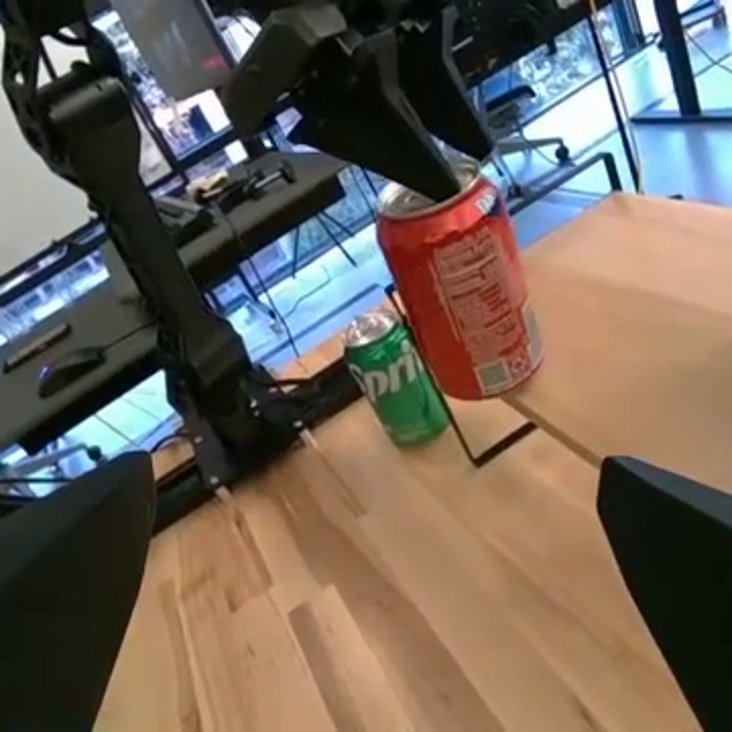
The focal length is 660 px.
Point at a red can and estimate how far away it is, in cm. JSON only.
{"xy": [448, 242], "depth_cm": 30.7}
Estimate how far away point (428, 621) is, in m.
0.454
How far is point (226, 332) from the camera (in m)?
0.665
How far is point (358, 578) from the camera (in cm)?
51.8
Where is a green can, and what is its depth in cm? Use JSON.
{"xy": [403, 395], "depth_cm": 57.9}
